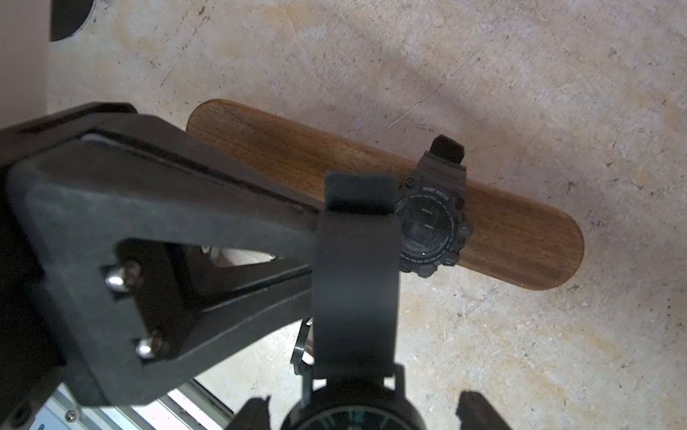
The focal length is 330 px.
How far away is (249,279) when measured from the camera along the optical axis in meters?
0.113

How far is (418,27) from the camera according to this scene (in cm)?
29.3

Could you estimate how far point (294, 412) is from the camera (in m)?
0.085

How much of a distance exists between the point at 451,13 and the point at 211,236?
0.964 ft

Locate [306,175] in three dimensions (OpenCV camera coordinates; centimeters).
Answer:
(-2.2, -2.2, 20.9)

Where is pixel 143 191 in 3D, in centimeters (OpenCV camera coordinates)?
(-4.3, -0.4, 7.5)

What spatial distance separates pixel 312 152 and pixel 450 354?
193 millimetres

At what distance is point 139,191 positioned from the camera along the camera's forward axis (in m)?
0.074

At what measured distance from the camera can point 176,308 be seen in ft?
0.322

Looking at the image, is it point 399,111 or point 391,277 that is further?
point 399,111

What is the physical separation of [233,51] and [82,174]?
0.278 metres

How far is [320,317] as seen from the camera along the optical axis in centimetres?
7.8

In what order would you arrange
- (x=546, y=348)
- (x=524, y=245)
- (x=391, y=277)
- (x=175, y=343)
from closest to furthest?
(x=391, y=277), (x=175, y=343), (x=524, y=245), (x=546, y=348)

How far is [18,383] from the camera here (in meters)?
0.081

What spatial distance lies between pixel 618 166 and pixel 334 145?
0.239 meters

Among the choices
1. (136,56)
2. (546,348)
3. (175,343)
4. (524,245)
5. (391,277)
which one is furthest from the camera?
(136,56)

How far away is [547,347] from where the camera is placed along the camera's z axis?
263mm

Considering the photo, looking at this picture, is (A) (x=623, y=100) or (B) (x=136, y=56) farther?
(B) (x=136, y=56)

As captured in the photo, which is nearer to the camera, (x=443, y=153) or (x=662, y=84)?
(x=443, y=153)

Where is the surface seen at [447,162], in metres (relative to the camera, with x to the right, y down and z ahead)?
(0.062, -0.028, 0.195)

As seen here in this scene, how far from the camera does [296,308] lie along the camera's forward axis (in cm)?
10.3

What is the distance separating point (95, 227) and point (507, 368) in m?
0.295

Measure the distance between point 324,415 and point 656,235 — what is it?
0.317 metres
